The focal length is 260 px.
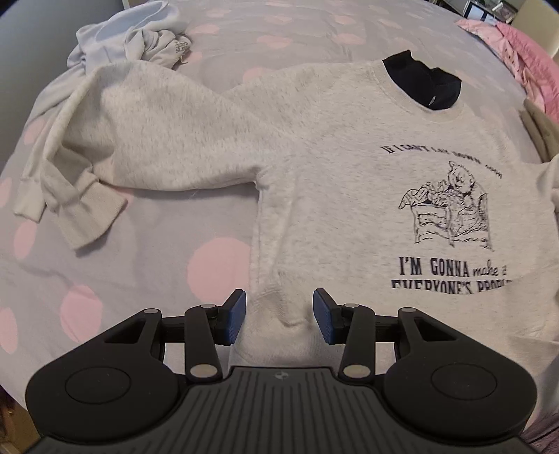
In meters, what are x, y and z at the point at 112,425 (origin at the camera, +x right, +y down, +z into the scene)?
(-0.037, 0.042, 0.035)

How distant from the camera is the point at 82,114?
0.212m

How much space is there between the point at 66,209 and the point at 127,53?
0.276m

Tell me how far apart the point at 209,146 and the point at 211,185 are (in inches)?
1.85

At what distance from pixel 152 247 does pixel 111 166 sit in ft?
0.398

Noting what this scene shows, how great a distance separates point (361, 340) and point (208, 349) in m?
0.049

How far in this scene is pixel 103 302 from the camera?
226 mm

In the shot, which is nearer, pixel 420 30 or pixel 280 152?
pixel 280 152

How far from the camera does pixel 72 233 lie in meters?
0.234

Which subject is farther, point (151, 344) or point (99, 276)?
point (99, 276)

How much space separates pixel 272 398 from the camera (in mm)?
53

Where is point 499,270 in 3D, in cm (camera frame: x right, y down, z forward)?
(29.6, 5.1, 25.7)

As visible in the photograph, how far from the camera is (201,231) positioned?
10.15 inches

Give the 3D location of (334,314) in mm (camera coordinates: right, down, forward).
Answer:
(23, 36, 109)

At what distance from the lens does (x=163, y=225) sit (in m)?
0.258

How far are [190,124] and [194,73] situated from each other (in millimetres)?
177

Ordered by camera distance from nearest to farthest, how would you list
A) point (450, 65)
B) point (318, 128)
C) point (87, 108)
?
point (87, 108) < point (318, 128) < point (450, 65)

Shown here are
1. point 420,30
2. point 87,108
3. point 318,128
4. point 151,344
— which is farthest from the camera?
point 420,30

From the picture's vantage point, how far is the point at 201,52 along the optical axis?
0.394 metres

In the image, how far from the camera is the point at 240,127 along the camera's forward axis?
289 millimetres

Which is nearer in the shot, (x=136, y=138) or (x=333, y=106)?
(x=136, y=138)

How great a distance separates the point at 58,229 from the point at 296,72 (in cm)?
41.6

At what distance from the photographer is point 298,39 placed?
429mm
